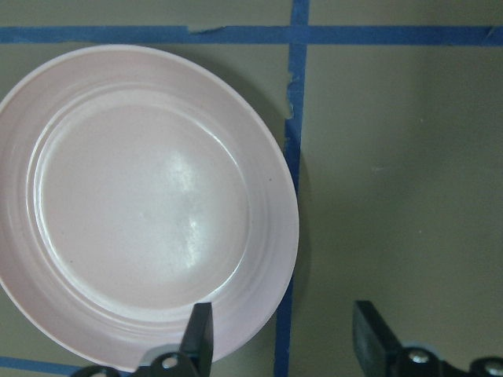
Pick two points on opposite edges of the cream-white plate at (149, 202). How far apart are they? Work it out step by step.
True span ≈ 19.2 cm
Edges: (149, 49), (149, 348)
Span in pixels = 348 - 49 = 299 px
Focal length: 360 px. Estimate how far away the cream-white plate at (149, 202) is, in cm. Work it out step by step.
Depth = focal length * true span / span in pixels = 360 * 19.2 / 299 = 23.1 cm
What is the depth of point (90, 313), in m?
0.253
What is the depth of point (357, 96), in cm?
20.9
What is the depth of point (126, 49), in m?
0.196
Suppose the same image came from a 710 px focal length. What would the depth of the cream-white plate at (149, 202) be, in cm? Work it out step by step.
Depth = focal length * true span / span in pixels = 710 * 19.2 / 299 = 45.6 cm
